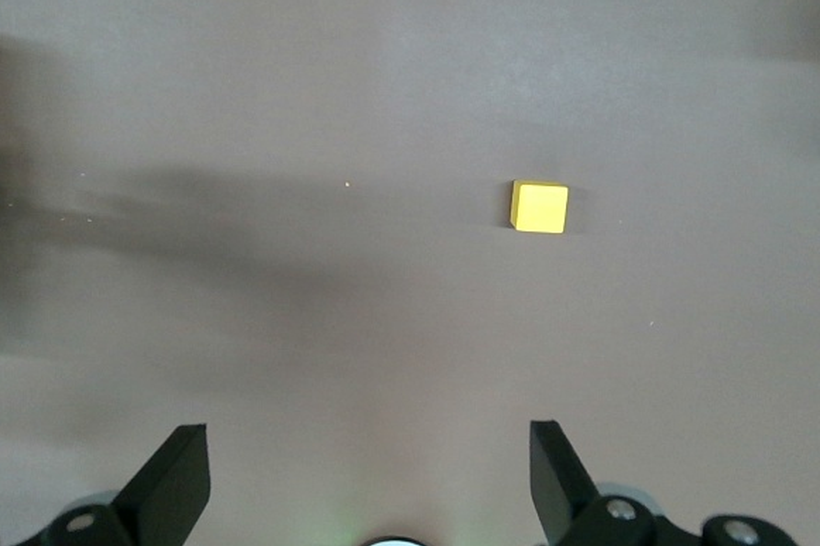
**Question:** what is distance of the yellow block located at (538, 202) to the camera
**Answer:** 571 millimetres.

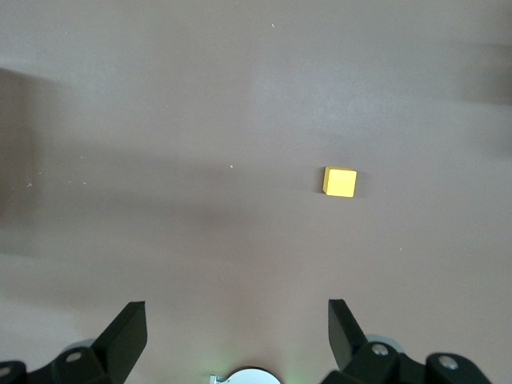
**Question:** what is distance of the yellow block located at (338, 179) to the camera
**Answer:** 575 millimetres.

